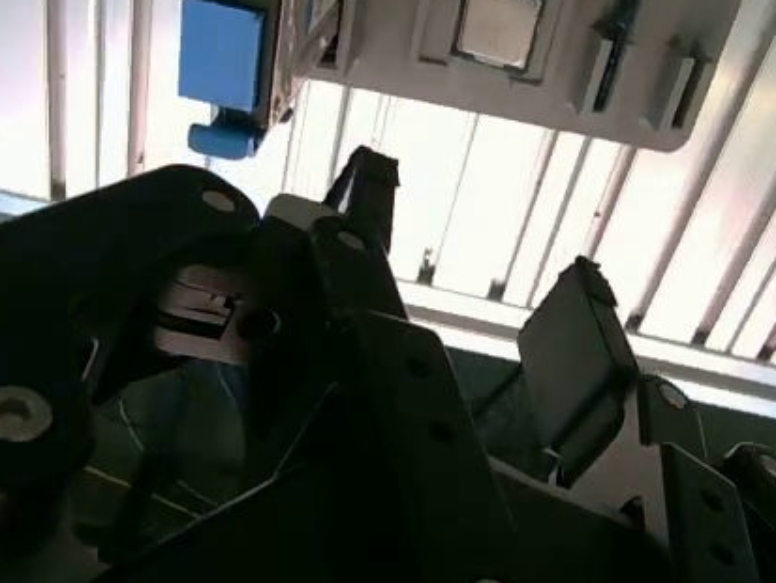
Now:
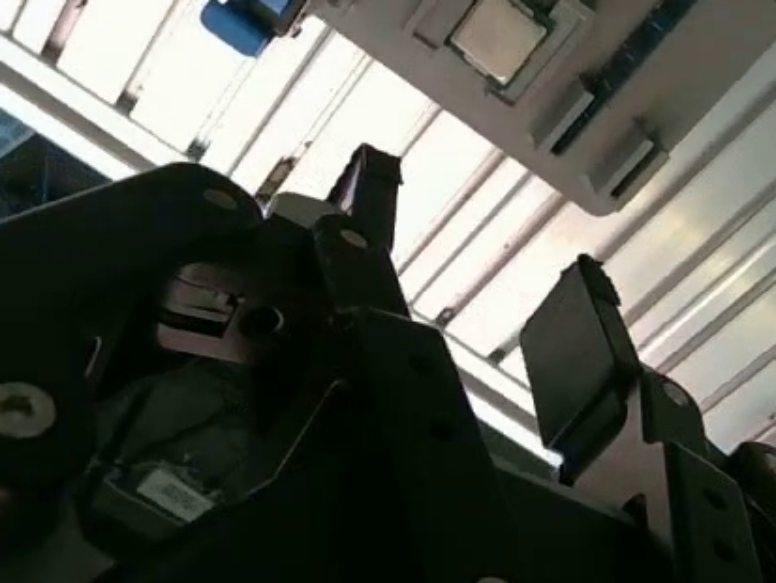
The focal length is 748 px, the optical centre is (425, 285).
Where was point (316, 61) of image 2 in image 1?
[349, 120]
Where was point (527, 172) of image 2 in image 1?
[584, 138]
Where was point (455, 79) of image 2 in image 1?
[477, 83]
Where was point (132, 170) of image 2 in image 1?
hidden
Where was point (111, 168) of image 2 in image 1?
hidden
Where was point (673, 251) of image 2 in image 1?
[769, 152]
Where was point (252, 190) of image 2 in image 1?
hidden
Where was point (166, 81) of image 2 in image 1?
hidden
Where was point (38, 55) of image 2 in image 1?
hidden
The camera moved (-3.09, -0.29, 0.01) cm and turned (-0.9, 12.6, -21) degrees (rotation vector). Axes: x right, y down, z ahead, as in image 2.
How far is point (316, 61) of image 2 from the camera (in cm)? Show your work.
Match in image 1: (349, 120)
Lens distortion: small
Without the rotation = (349, 120) rotated by (0.9, -12.6, 21) degrees = (250, 54)
Disparity in x = 250 - 316 = -66 px
Pixels from centre = 250 - 425 = -175 px
Depth = (focal length * move right - pixels from centre * move ahead) / disparity = (748 * (-3.09) - (-175) * 0.01) / (-66) = (-2311.32 - (-1.75)) / (-66) = -2309.57 / (-66) = 35.0 cm
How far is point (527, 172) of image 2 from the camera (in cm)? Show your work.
Match in image 1: (584, 138)
Lens distortion: small
Without the rotation = (584, 138) rotated by (0.9, -12.6, 21) degrees = (464, 166)
Disparity in x = 464 - 527 = -63 px
Pixels from centre = 464 - 425 = 39 px
Depth = (focal length * move right - pixels from centre * move ahead) / disparity = (748 * (-3.09) - 39 * 0.01) / (-63) = (-2311.32 - 0.39) / (-63) = -2311.71 / (-63) = 36.7 cm
